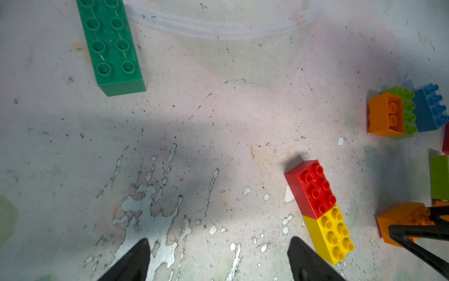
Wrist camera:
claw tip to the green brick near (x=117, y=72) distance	13.3cm
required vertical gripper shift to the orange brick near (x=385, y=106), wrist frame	Up by 4.3cm
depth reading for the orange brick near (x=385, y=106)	20.2cm
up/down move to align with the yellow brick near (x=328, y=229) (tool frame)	Down by 5.2cm
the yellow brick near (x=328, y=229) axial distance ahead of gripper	4.7cm
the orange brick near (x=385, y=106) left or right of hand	Right
